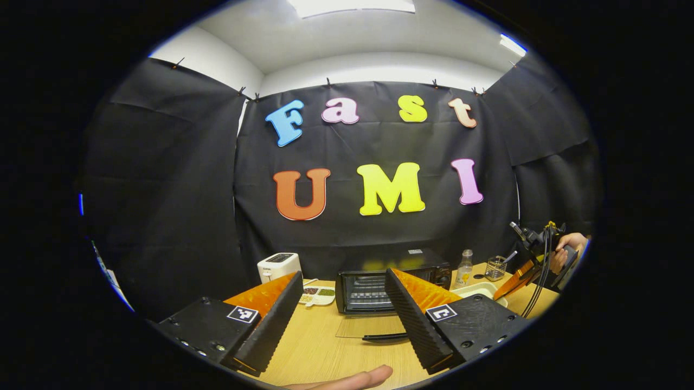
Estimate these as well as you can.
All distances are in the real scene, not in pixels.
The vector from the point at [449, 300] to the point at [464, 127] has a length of 44.2 inches.
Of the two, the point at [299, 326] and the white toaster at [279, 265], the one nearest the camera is the point at [299, 326].
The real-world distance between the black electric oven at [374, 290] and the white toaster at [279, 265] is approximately 13.8 inches.
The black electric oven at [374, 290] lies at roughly 20.5 inches from the camera.
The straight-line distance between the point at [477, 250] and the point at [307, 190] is 39.2 inches.
